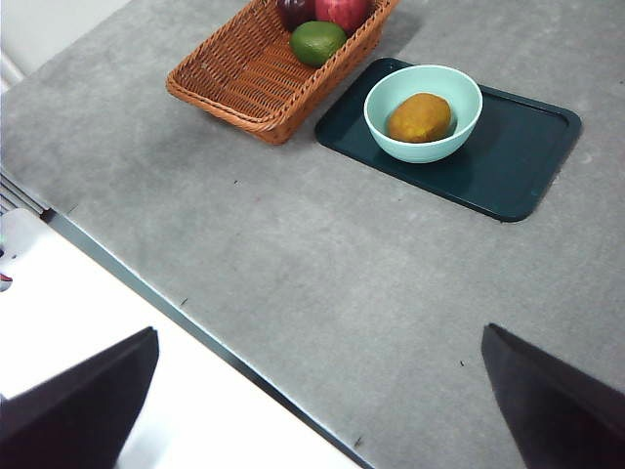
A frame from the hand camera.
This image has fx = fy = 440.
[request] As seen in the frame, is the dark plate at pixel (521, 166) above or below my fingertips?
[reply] The dark plate at pixel (521, 166) appears above the fingertips in the frame.
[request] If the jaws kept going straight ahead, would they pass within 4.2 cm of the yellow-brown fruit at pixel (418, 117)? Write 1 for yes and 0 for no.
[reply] 0
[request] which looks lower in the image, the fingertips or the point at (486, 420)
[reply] In the image, the point at (486, 420) appears lower than the fingertips.
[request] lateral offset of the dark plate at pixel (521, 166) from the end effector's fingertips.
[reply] Looks like 0.209 m right.
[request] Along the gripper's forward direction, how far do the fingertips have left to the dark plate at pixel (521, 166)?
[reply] 0.349 m along the approach axis.
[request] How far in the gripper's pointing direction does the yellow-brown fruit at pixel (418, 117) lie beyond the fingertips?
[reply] Looks like 0.368 m.
